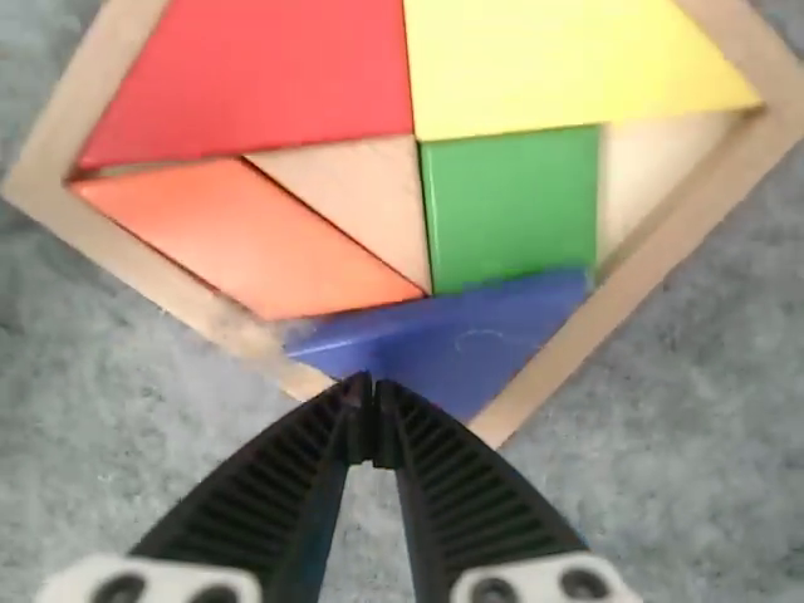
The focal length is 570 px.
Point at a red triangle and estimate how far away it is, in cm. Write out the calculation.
Pixel: (263, 74)
Edge pixels: (121, 86), (406, 58)
Apparent size = √((406 − 121)² + (86 − 58)²) = 286 px
Real size ≈ 5.6 cm
Depth = focal length × real size / apparent size = 570 × 5.6 / 286 = 11.2 cm
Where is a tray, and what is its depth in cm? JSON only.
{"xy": [37, 185], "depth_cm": 11.8}
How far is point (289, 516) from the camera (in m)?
0.086
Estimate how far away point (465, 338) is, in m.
0.123
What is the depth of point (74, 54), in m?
0.118
